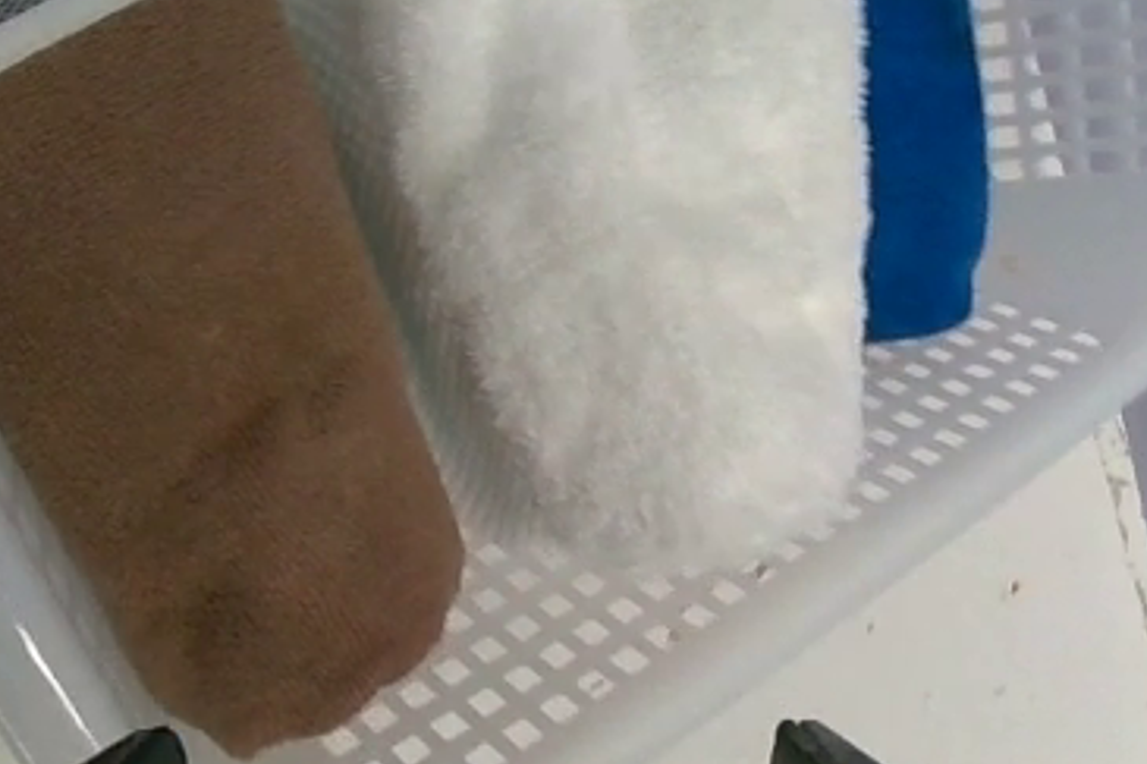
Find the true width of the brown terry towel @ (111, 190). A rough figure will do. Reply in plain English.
I'd estimate 69 millimeters.
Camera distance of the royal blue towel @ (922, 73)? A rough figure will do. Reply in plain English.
Its depth is about 312 millimeters.
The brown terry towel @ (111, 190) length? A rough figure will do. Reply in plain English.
Around 127 millimeters, longest side.
